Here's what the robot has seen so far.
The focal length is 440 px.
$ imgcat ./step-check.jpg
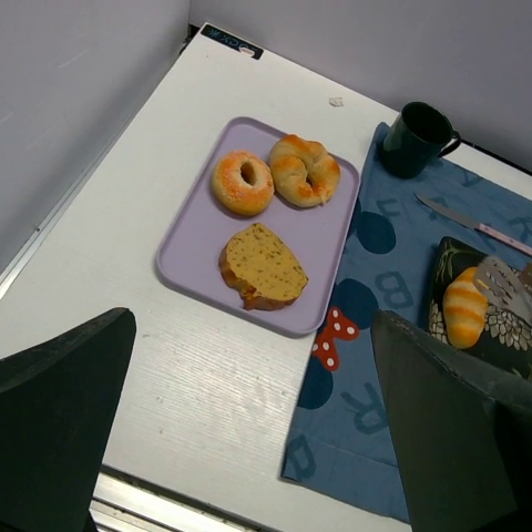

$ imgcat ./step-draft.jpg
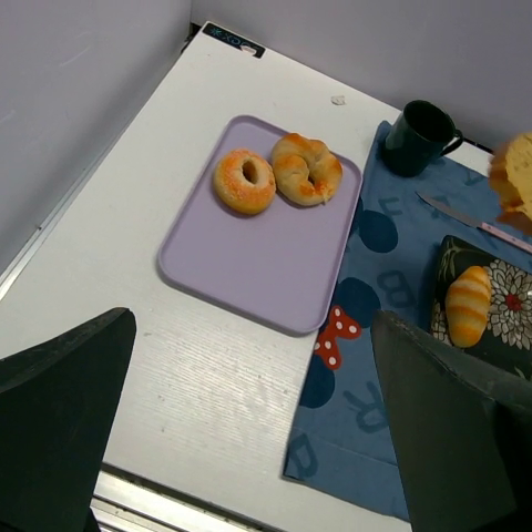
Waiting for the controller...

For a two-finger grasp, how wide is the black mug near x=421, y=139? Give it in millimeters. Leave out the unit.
85

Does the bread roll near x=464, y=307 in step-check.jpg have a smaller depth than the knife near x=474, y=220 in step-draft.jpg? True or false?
True

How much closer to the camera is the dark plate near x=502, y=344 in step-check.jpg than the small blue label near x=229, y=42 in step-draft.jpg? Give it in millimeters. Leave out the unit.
146

